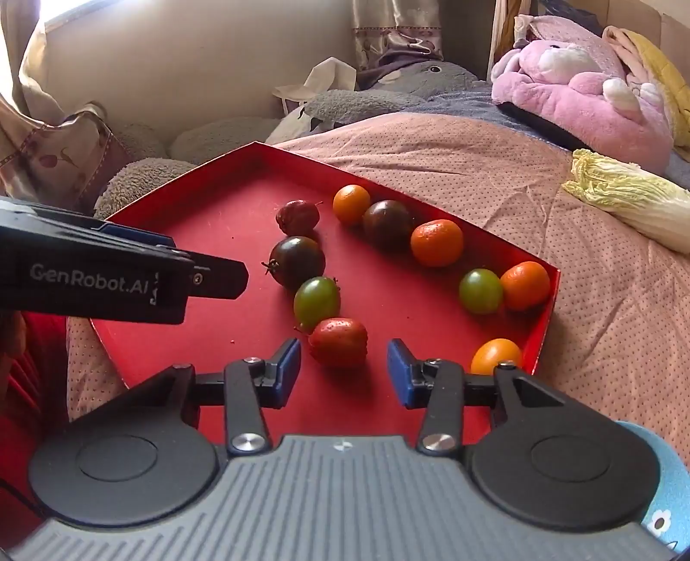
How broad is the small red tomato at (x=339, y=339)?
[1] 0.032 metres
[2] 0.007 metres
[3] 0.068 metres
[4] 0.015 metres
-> [1]
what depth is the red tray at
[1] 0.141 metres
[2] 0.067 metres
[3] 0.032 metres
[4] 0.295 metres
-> [4]
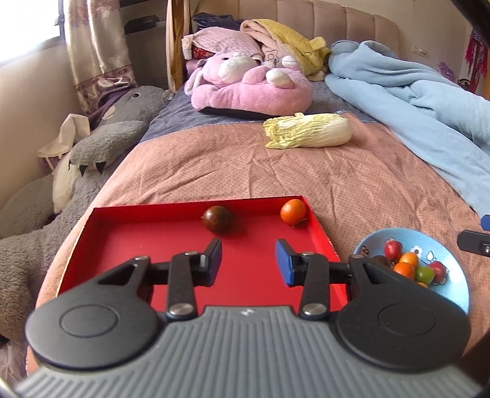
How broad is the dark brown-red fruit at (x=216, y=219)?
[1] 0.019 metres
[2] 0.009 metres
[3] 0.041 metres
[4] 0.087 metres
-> [3]
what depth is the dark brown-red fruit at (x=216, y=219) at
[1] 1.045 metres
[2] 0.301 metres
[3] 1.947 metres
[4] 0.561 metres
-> [2]
